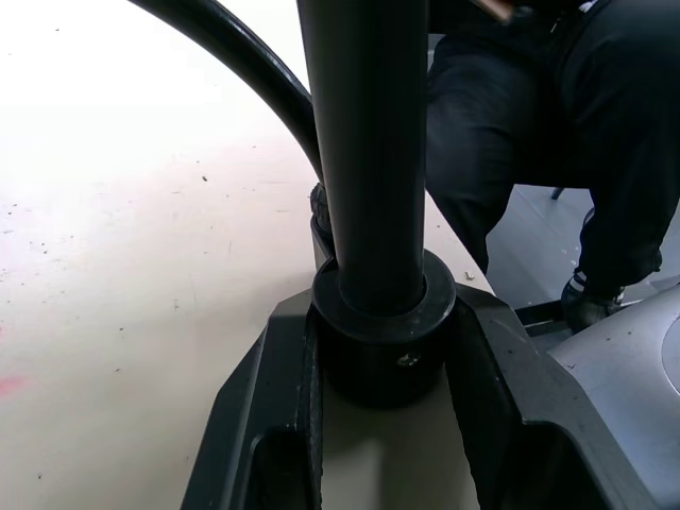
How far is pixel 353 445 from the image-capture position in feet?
0.284

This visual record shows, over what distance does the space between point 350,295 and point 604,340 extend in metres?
0.208

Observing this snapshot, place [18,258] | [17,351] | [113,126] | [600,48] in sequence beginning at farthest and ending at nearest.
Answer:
[600,48] → [113,126] → [18,258] → [17,351]

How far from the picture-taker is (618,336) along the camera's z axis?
21.8 cm

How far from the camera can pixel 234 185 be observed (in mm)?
152

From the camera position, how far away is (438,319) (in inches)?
2.96

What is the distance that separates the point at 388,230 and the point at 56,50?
0.276 meters

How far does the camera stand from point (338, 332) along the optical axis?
2.96 inches

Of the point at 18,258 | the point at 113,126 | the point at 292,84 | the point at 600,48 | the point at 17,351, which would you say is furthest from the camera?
the point at 600,48

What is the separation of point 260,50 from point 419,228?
0.041m

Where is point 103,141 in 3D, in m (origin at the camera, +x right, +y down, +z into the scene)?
(-0.099, -0.046, 0.174)

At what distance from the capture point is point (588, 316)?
81.8cm

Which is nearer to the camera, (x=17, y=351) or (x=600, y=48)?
(x=17, y=351)

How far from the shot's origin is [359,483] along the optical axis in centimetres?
8.2

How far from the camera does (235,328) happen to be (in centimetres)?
10.6

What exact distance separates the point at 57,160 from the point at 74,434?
119mm

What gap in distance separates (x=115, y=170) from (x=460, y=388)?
146mm

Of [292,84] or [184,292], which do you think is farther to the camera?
[184,292]

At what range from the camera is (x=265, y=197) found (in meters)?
0.147

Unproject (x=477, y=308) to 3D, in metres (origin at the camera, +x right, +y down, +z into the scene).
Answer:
(0.025, 0.010, 0.077)

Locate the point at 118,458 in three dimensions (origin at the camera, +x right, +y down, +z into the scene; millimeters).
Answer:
(-45, 42, 83)

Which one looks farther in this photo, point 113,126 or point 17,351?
point 113,126

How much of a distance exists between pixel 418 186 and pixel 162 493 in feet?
0.242
